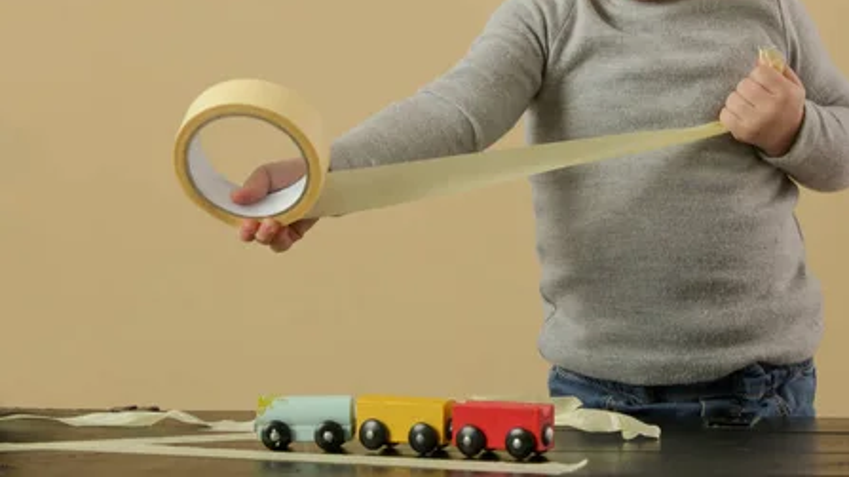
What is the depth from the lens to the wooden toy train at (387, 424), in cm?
192.8
